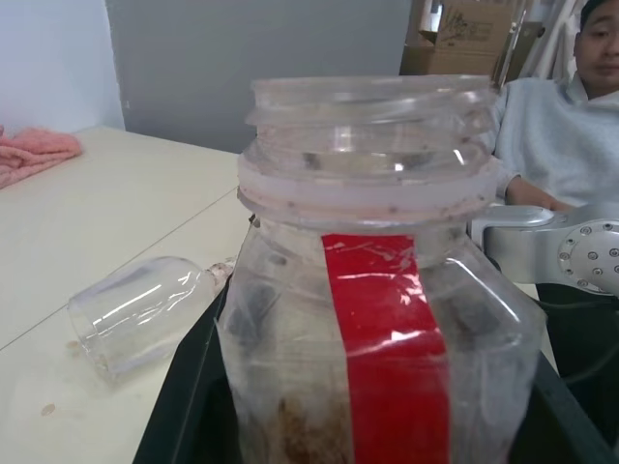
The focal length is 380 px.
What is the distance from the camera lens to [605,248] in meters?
0.244

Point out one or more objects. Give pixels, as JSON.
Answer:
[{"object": "bottle", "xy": [372, 318]}]

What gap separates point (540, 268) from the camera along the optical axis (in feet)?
0.884

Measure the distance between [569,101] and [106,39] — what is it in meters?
1.015

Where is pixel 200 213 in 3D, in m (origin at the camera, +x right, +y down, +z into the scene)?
(-0.143, -0.028, 0.508)

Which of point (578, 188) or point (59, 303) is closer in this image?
point (59, 303)

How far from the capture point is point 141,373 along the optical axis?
28.0 centimetres

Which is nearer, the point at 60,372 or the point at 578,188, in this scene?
the point at 60,372

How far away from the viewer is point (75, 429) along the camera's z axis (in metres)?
0.240

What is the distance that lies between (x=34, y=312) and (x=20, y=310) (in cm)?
1.3

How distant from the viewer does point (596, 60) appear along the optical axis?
0.786 meters

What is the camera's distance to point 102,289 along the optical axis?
28.3 centimetres

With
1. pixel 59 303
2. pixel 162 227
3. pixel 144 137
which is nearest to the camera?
pixel 59 303

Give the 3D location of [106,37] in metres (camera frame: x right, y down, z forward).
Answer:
(-0.424, -0.416, 0.795)

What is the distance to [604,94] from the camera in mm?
809

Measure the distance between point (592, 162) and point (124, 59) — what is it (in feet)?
3.366

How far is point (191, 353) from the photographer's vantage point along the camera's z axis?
2.64 inches

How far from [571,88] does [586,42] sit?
0.092 metres
